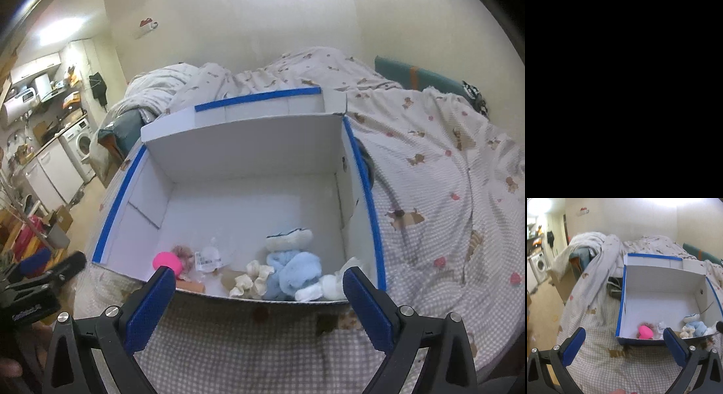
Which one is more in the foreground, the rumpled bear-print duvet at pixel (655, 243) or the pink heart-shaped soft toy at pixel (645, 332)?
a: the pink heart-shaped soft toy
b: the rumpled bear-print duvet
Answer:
a
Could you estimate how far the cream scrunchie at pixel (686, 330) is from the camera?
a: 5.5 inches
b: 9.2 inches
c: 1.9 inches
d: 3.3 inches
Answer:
b
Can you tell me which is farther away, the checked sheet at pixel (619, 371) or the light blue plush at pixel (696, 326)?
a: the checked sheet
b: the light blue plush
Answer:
b
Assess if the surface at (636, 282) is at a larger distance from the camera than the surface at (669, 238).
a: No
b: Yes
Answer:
a
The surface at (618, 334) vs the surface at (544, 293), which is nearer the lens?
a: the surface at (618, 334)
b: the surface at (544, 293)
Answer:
a
